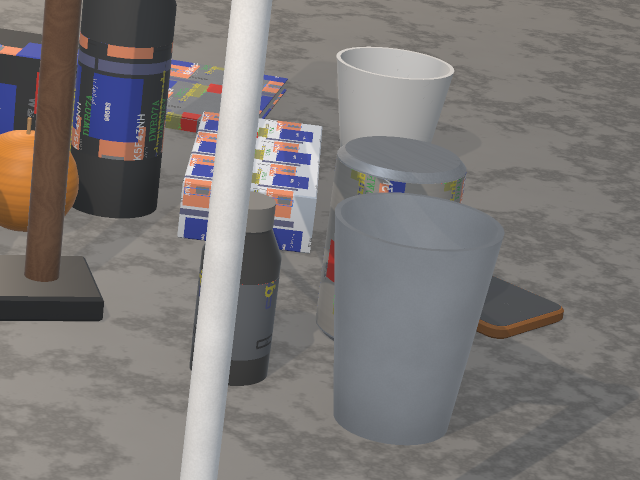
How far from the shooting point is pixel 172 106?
4.943 feet

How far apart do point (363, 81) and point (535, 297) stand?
0.259m

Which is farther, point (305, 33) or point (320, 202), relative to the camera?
point (305, 33)

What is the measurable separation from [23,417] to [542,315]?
13.75 inches

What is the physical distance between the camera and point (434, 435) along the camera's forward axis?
1020 mm

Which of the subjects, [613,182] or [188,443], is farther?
[613,182]

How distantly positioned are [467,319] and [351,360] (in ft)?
0.207

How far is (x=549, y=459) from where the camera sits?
101.9 centimetres

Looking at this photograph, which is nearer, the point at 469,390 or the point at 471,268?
the point at 471,268

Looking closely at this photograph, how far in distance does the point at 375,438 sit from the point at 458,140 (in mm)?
574

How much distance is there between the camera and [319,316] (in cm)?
113.9

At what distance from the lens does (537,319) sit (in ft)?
3.890

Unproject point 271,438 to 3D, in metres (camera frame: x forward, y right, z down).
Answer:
(1.002, -0.025, 0.101)

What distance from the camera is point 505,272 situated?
1.278m

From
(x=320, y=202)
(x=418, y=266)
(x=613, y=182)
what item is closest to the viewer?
(x=418, y=266)

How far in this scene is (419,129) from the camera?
1421 millimetres

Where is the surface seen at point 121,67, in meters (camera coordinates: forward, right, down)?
(1.250, -0.126, -0.109)

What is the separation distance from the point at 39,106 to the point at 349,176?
17.6 cm

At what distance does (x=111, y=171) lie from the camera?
4.178 feet

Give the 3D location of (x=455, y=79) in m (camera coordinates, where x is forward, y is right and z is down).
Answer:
(1.730, 0.119, -0.141)

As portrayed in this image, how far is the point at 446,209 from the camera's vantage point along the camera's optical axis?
1.041 m

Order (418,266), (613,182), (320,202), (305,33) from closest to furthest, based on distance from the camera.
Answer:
(418,266), (320,202), (613,182), (305,33)
